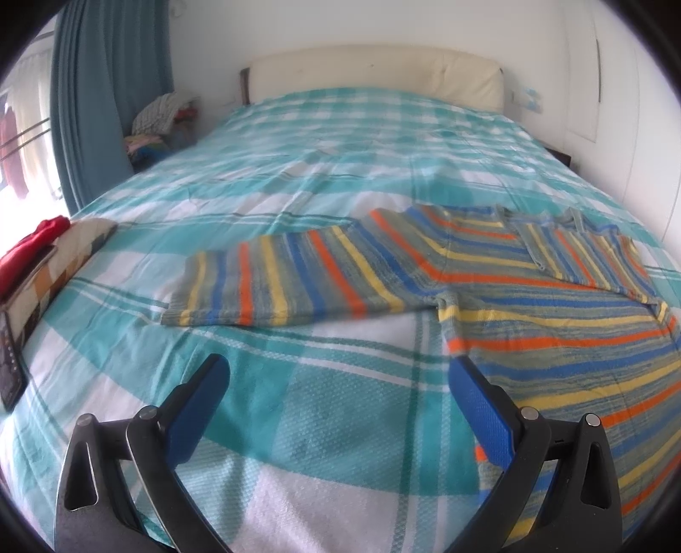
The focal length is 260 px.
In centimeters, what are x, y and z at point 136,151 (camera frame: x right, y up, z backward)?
(-140.0, 90.2, -127.5)

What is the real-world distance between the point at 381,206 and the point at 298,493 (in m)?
0.313

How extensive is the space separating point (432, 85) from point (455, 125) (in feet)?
1.460

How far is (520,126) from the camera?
100.9cm

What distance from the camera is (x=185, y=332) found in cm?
18.5

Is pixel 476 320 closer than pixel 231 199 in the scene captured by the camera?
Yes

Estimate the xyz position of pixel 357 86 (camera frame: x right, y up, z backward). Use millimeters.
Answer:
(120, 1137, -1231)

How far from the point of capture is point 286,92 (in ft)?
4.432

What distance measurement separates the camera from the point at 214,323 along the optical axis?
191 mm

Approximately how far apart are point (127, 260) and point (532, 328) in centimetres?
47.8

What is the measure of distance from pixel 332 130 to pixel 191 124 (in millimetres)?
1558

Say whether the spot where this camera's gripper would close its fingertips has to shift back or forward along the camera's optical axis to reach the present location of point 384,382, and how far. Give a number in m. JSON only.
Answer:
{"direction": "forward", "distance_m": 0.021}

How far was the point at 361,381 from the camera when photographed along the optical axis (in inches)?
5.99

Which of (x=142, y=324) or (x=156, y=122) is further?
(x=156, y=122)

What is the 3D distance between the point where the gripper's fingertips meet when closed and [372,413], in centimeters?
4.6

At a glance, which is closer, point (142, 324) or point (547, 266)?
point (142, 324)

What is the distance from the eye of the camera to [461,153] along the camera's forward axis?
600mm

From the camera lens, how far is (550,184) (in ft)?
1.362

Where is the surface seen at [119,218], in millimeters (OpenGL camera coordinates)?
(-486, 138, -428)

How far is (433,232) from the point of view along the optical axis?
10.66 inches

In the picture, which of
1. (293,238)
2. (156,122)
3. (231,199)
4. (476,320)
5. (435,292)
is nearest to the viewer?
(476,320)

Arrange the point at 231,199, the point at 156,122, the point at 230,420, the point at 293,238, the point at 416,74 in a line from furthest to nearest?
the point at 156,122, the point at 416,74, the point at 231,199, the point at 293,238, the point at 230,420

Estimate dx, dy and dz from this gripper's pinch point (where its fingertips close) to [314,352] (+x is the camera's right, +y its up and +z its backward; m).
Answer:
(-0.014, -0.013, -0.040)

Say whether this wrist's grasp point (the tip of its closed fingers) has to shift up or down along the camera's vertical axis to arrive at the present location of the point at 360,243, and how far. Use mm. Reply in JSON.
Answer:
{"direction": "up", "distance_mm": 71}

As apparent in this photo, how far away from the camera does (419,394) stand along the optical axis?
14.3 cm

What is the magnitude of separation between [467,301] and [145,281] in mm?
330

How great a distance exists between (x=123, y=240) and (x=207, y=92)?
6.598 ft
